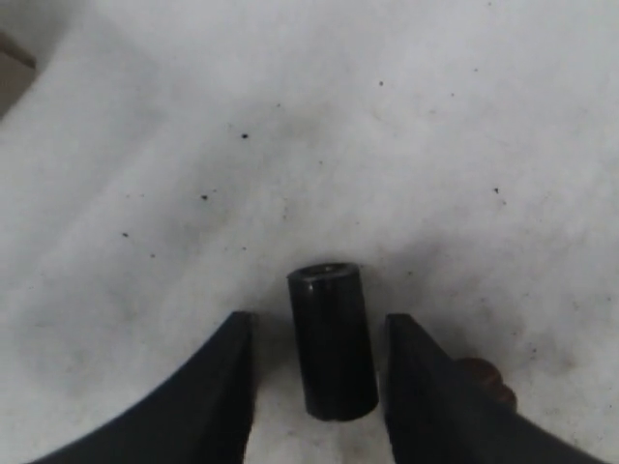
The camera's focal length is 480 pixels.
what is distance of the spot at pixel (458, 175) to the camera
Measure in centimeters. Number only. 13.1
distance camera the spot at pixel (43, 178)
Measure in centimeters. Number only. 11.9
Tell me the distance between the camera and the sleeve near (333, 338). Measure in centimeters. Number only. 11.5
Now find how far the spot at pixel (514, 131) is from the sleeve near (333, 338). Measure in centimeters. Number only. 7.5
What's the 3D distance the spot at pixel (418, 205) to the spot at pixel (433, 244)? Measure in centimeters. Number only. 1.2
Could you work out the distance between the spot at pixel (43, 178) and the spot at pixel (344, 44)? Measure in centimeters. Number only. 8.3
